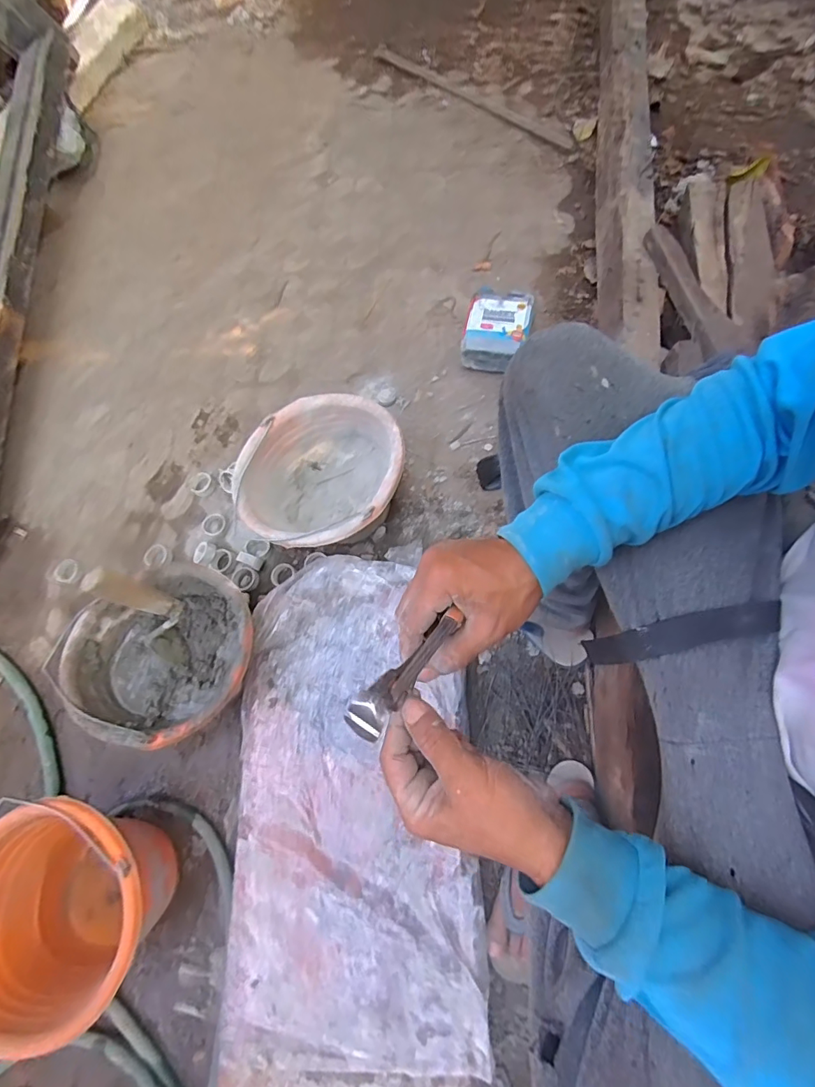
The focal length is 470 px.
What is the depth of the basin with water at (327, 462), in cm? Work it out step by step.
Edges: (230, 472), (403, 472)
Actual span across the view ≈ 28.3 cm
Span in the image = 403 − 230 = 173 px
Depth = focal length × actual span / span in the image = 470 × 28.3 / 173 = 76.9 cm
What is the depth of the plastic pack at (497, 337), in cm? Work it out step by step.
Edges: (493, 291), (493, 373)
Actual span across the view ≈ 16.3 cm
Span in the image = 373 − 291 = 82 px
Depth = focal length × actual span / span in the image = 470 × 16.3 / 82 = 93.4 cm
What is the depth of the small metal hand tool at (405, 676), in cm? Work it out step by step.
Edges: (453, 606), (359, 736)
Actual span across the view ≈ 9.5 cm
Span in the image = √((453 − 359)² + (736 − 606)²) = 160 px
Depth = focal length × actual span / span in the image = 470 × 9.5 / 160 = 27.9 cm
